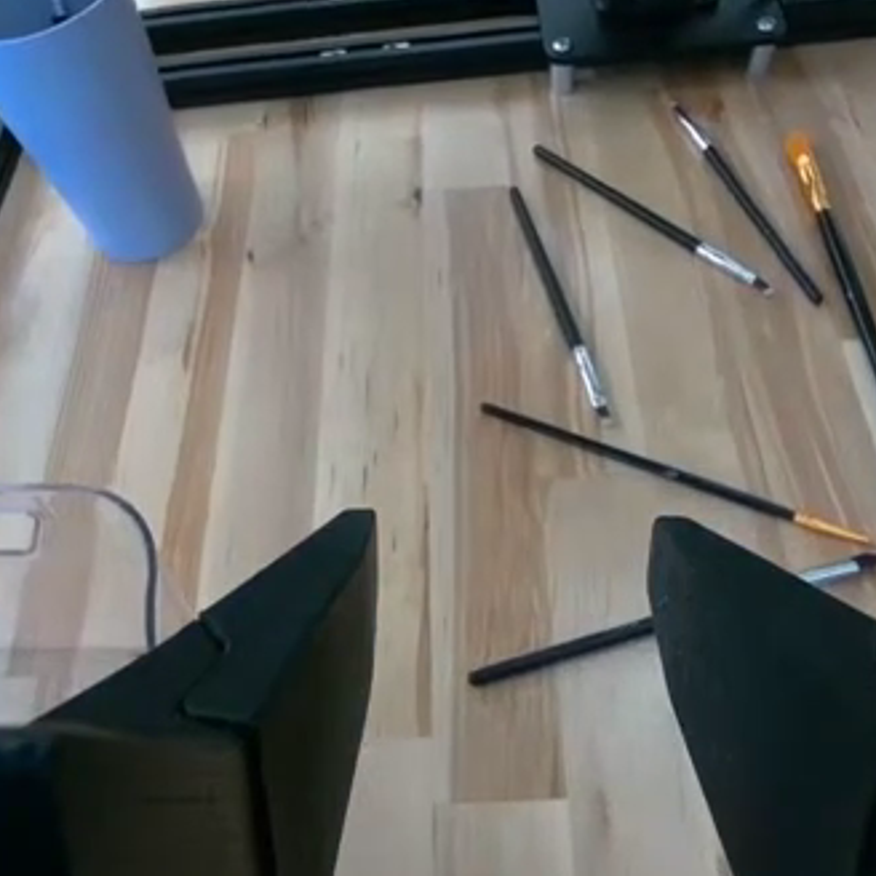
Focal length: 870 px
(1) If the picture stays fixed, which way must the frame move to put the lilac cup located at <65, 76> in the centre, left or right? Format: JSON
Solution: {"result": "left"}
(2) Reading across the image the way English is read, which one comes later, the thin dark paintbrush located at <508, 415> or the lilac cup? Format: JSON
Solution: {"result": "the thin dark paintbrush"}
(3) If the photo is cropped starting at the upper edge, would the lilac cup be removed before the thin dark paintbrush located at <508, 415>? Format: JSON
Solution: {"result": "yes"}
